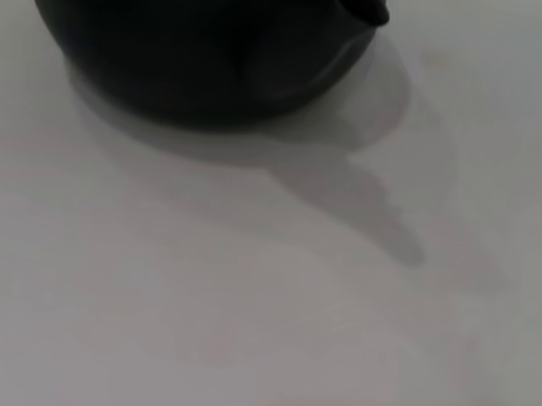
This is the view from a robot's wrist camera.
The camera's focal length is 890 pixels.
Q1. How far away does the teapot seen at (208, 5) sit from the point where this was shot?
A: 17 cm
B: 29 cm
C: 81 cm
D: 48 cm
A1. B

Q2. Please report the distance between the lens and the point at (131, 111).
A: 35 cm
B: 56 cm
A2. A

Q3. From the camera's point of view, which is nearer: the point at (64, 190) or the point at (54, 357)?
A: the point at (54, 357)
B: the point at (64, 190)
A3. A

Q4. What's the distance to the point at (176, 329) from the camera position?
A: 27 cm
B: 40 cm
C: 59 cm
A4. A

Q5. Distance of the point at (27, 311) from the lens?
A: 106 cm
B: 54 cm
C: 27 cm
D: 210 cm
A5. C

Q6. Estimate the distance between the camera and the point at (202, 94).
A: 31 cm
B: 18 cm
A6. A

Q7. What's the z-distance of the point at (350, 372) from the camera?
A: 13 cm
B: 27 cm
A7. B

